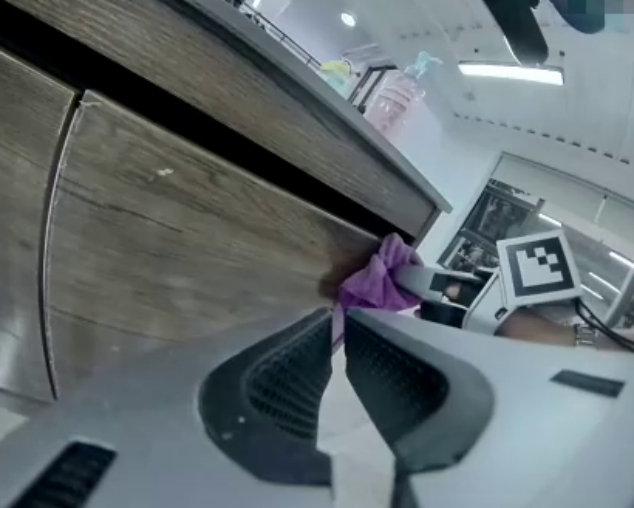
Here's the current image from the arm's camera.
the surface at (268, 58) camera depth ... 118 millimeters
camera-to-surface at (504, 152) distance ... 2793 millimeters
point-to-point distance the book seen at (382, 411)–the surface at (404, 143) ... Can't see any book
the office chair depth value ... No office chair visible
